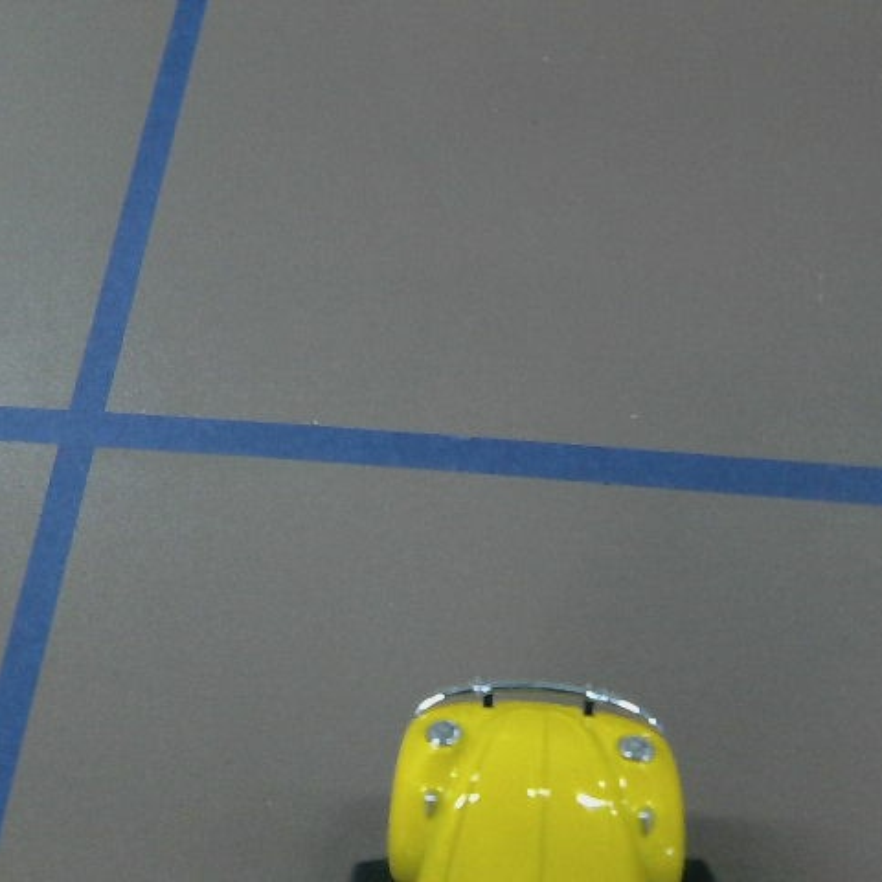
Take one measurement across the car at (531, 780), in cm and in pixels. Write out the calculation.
Actual span ≈ 4.5 cm
Endpoints: (395, 780), (678, 780)
Span in pixels = 678 - 395 = 283 px
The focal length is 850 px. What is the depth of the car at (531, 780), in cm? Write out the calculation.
Depth = focal length * actual span / span in pixels = 850 * 4.5 / 283 = 13.5 cm
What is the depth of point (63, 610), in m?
0.212
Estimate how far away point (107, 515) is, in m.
0.219
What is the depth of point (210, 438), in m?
0.225
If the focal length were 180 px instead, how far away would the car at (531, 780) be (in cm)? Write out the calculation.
Depth = focal length * actual span / span in pixels = 180 * 4.5 / 283 = 2.9 cm
